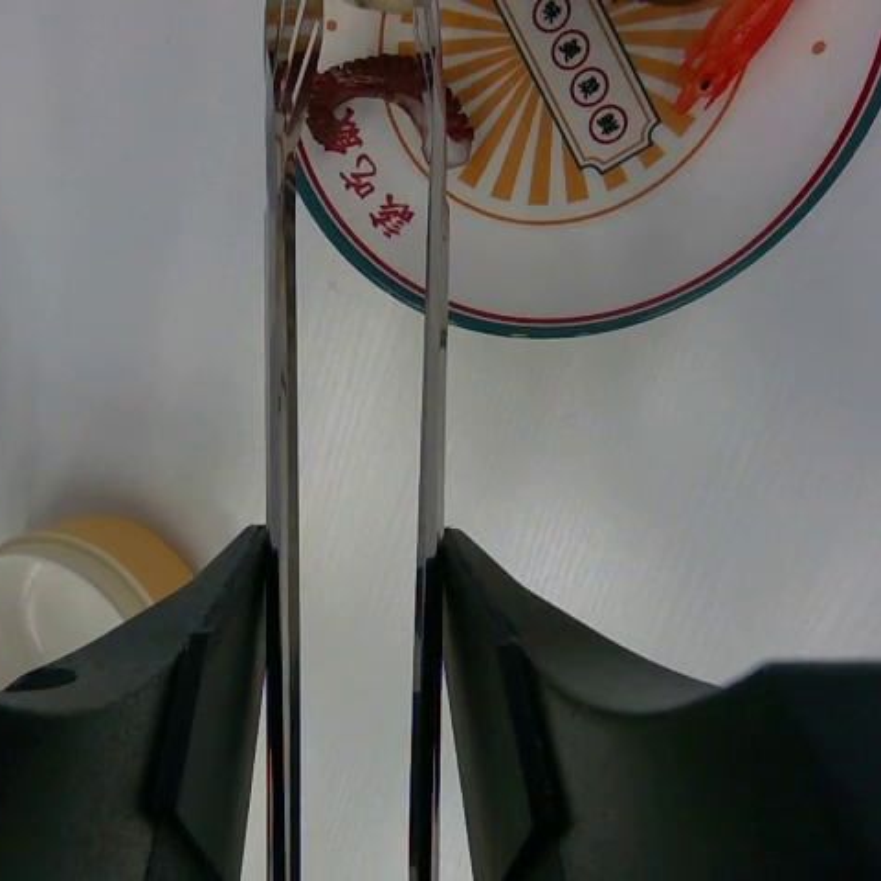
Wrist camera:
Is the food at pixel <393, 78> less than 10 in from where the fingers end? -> Yes.
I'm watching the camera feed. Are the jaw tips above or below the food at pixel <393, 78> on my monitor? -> Below.
